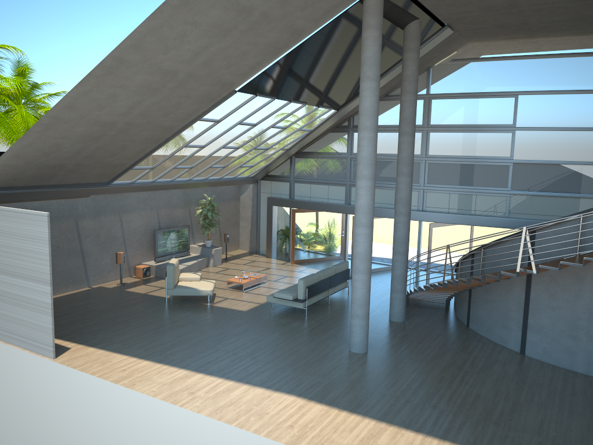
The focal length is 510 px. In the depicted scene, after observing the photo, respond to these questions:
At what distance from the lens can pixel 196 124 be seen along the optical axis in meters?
12.0

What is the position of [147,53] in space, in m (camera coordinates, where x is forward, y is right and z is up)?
(8.37, -2.43, 2.75)

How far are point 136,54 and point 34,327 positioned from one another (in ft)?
18.1

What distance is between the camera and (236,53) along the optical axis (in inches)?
378

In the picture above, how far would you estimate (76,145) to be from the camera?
34.6ft

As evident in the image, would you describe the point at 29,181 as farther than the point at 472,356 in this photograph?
Yes

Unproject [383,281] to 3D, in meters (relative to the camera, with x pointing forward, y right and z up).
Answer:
(16.09, 2.71, -1.86)

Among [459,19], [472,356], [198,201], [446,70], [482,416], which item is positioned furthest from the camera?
[198,201]

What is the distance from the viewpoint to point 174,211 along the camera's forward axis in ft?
56.8

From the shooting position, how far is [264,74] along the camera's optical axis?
10.9 m

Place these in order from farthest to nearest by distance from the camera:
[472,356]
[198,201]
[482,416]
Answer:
[198,201] > [472,356] > [482,416]

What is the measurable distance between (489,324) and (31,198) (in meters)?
10.8

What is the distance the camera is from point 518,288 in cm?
1045

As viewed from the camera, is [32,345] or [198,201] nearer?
[32,345]

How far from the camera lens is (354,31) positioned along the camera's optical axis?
34.8 ft

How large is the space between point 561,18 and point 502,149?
3823mm

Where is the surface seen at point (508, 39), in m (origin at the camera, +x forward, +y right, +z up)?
(13.86, 5.73, 4.95)

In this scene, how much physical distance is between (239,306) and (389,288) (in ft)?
15.6

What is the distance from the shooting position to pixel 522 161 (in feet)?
46.8

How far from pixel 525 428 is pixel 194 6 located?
7958 mm

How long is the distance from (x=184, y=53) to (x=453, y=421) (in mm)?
7373

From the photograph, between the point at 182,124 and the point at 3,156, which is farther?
the point at 182,124

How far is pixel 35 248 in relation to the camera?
31.3 ft
